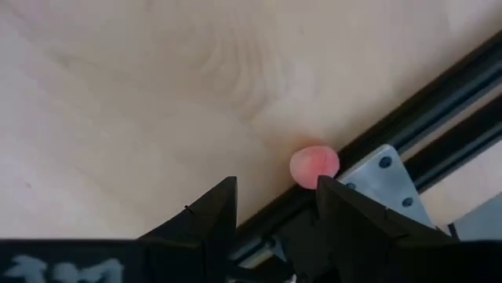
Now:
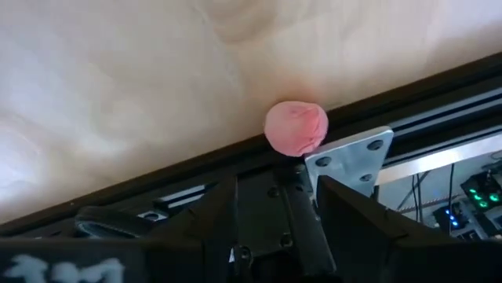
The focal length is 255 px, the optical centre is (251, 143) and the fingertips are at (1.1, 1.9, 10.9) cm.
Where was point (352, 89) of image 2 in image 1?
[346, 128]
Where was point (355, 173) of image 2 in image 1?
[392, 198]
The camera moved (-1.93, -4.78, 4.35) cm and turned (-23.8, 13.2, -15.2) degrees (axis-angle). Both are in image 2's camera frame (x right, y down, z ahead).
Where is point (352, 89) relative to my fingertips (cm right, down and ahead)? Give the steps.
Same point in image 1: (346, 128)
Lens distortion: small
With the camera's turn undone = (346, 128) rotated by (23.8, -13.2, 15.2) degrees = (304, 38)
Shift in y = 38 - 89 = -51 px
Pixels from centre = 38 - 143 = -105 px
Depth = (focal length * move down - pixels from centre * move ahead) / shift = (255 * (-4.78) - (-105) * 4.35) / (-51) = (-1218.9 - (-456.75)) / (-51) = -762.15 / (-51) = 14.9 cm
Right of the camera = (x - centre x) * depth / focal length = (352 - 251) * 14.9 / 255 = 5.9 cm
Down from the camera = (y - centre y) * depth / focal length = (89 - 143) * 14.9 / 255 = -3.2 cm
From the fingertips = (right, down, depth) - fingertips = (5.9, -3.2, 14.9) - (1.1, 1.9, 10.9) = (4.8, -5.1, 4.0) cm
Is that point where the fingertips would close? no
